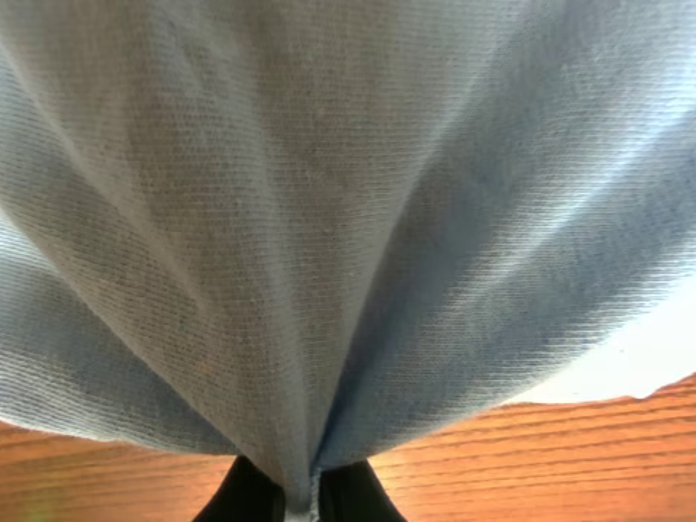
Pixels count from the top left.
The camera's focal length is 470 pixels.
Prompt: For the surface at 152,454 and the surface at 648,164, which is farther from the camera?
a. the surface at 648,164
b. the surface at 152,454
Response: b

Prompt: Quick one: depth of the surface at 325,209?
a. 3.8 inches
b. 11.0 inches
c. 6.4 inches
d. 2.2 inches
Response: a

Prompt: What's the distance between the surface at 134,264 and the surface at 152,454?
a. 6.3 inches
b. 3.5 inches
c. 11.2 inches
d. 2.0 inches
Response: b

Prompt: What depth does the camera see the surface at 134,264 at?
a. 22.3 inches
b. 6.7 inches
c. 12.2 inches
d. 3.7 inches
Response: d

